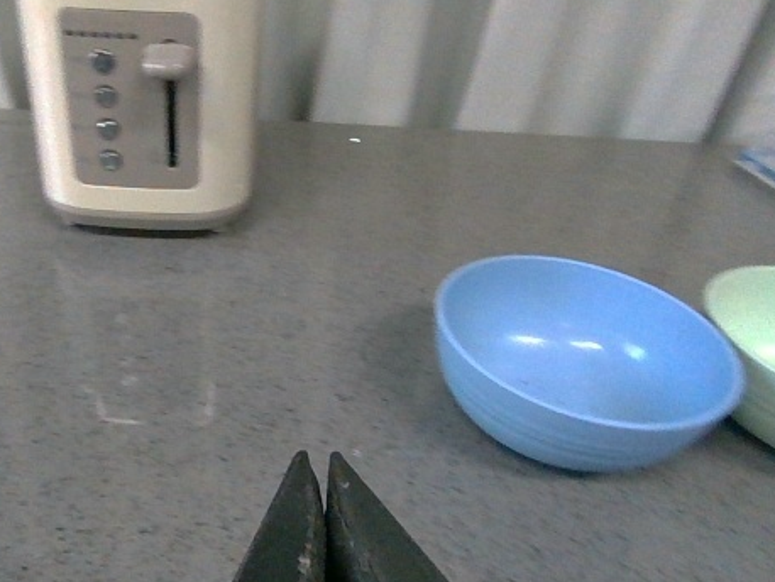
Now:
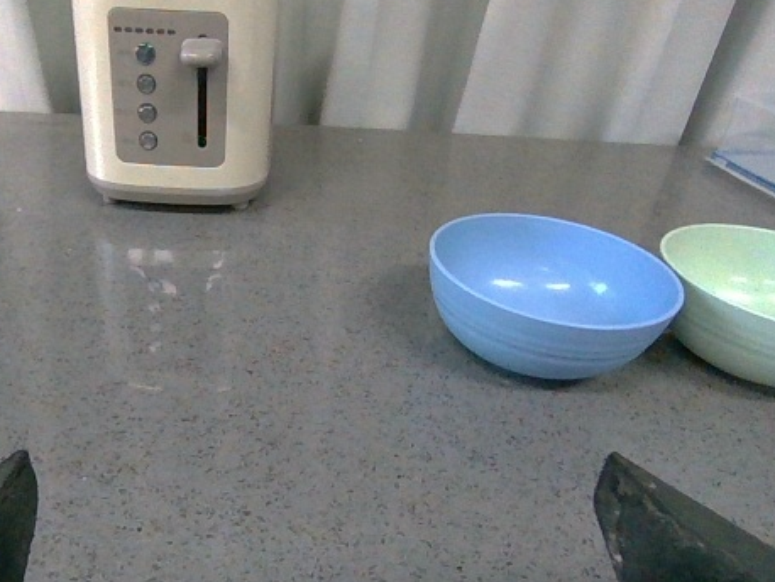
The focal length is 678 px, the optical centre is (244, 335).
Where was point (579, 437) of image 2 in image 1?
[614, 547]
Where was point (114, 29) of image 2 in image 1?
[66, 33]
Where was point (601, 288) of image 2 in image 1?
[637, 352]
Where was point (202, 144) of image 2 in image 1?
[172, 164]
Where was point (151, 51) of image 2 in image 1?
[110, 59]
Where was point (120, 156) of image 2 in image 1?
[80, 177]
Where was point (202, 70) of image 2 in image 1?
[169, 82]
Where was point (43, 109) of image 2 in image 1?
[3, 103]
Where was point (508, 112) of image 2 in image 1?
[518, 106]
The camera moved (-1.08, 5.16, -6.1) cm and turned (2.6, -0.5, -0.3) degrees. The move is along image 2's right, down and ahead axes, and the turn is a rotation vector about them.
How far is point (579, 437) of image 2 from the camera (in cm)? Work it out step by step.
Match in image 1: (614, 547)
Lens distortion: small
With the camera's turn undone = (614, 547) rotated by (-2.6, 0.5, 0.3) degrees = (626, 584)
Shift in y = 584 - 437 = 147 px
Pixels from centre = 584 - 335 = 249 px
Depth = (focal length * move down - pixels from centre * move ahead) / shift = (678 * 5.16 - 249 * (-6.1)) / 147 = (3498.48 - (-1518.9)) / 147 = 5017.38 / 147 = 34.1 cm
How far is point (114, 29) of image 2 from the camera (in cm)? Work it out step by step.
Match in image 1: (66, 33)
Lens distortion: small
With the camera's turn undone = (66, 33) rotated by (-2.6, 0.5, 0.3) degrees = (77, 69)
Shift in y = 69 - 29 = 40 px
Pixels from centre = 69 - 335 = -266 px
Depth = (focal length * move down - pixels from centre * move ahead) / shift = (678 * 5.16 - (-266) * (-6.1)) / 40 = (3498.48 - 1622.6) / 40 = 1875.88 / 40 = 46.9 cm
